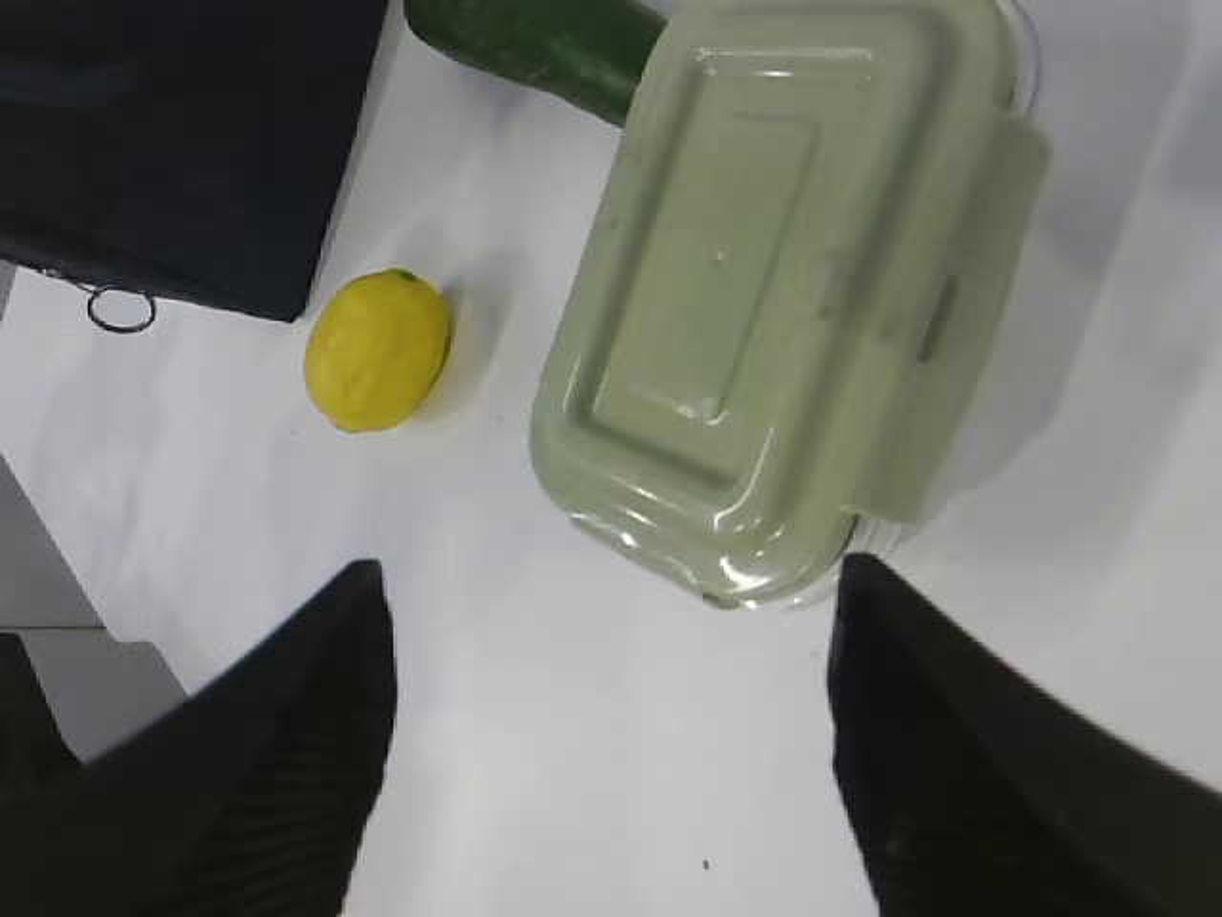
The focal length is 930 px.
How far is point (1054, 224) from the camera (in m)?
0.235
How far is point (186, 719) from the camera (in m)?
0.081
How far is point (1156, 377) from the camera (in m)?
0.214
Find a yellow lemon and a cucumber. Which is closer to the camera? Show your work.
Yellow lemon: at (379, 344), depth ≈ 35.9 cm
Cucumber: at (583, 52), depth ≈ 30.5 cm
Compare the depths: 30.5 < 35.9
Closer: cucumber
